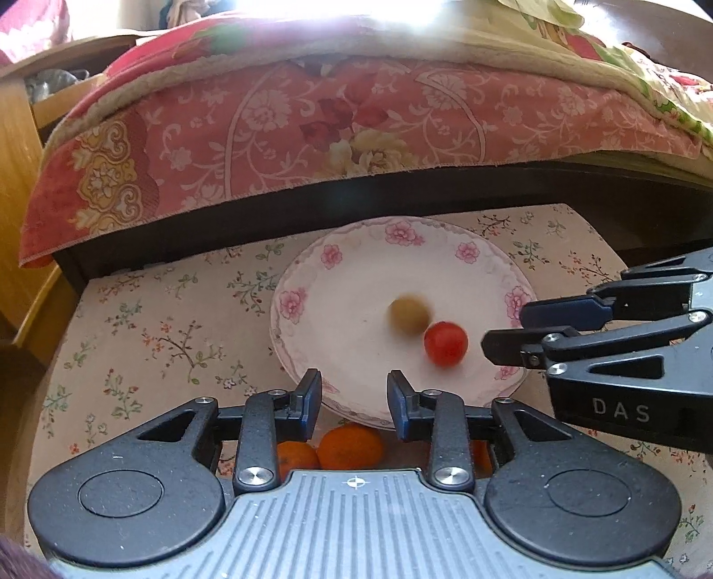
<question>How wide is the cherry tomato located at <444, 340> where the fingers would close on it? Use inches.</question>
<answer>1.1 inches</answer>
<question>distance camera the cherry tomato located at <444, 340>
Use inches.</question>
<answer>7.7 inches</answer>
